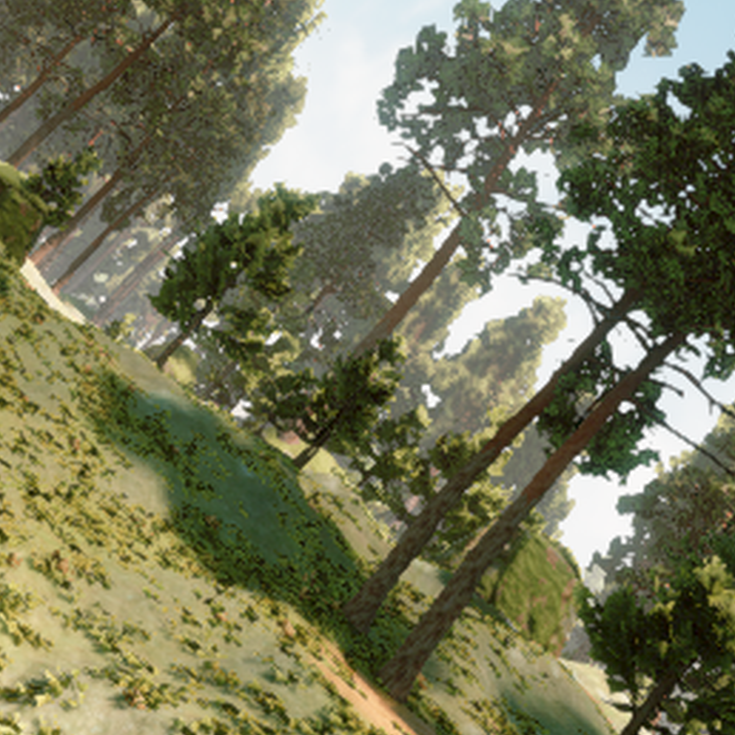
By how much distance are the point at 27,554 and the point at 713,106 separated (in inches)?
871

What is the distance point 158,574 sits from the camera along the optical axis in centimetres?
2178

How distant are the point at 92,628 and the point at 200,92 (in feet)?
159

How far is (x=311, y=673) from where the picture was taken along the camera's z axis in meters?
20.0

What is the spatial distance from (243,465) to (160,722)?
1549 cm

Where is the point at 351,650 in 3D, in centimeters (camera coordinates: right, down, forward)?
(-71, 698, 2614)

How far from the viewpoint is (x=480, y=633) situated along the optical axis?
34938mm

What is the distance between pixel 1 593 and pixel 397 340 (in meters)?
20.9

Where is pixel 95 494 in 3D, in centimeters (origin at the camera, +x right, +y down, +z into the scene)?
(-697, 306, 2336)

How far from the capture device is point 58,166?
39.1 m

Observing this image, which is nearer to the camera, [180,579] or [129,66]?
[180,579]

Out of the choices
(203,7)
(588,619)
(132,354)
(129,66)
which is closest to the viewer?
(588,619)

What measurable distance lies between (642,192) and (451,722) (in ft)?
51.5

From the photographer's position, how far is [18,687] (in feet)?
49.7

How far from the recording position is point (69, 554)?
1989 cm

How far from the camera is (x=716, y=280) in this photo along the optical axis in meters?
27.2

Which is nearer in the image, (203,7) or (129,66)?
(203,7)

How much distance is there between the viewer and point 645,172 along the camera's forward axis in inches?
1178

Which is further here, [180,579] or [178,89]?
[178,89]

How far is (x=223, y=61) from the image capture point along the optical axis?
53683 millimetres

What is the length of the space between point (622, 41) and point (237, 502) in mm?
62805

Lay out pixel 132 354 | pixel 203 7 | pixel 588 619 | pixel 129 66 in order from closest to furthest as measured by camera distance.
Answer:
pixel 588 619, pixel 132 354, pixel 203 7, pixel 129 66

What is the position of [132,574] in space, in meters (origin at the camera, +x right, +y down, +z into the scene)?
(-5.30, 4.35, 20.85)
